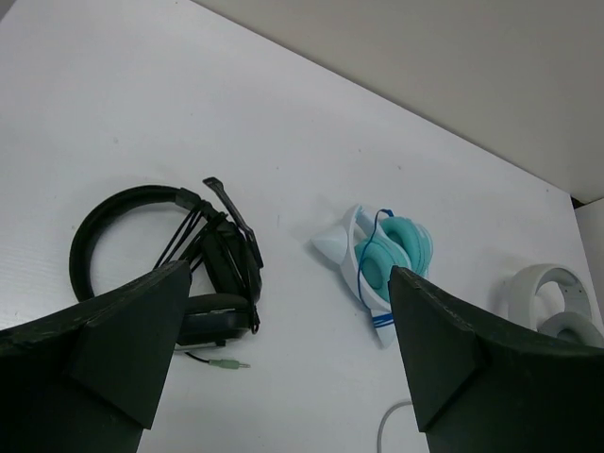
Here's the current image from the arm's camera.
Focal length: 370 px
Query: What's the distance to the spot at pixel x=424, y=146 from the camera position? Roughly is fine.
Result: 0.69 meters
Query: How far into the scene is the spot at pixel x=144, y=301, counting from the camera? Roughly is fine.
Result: 0.11 meters
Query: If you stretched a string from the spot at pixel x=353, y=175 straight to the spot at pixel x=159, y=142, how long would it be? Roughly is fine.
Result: 0.29 meters
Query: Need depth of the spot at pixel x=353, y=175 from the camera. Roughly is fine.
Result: 0.58 meters
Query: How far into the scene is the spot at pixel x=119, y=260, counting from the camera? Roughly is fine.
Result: 0.38 meters
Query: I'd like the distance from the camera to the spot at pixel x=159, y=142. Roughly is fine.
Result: 0.45 meters
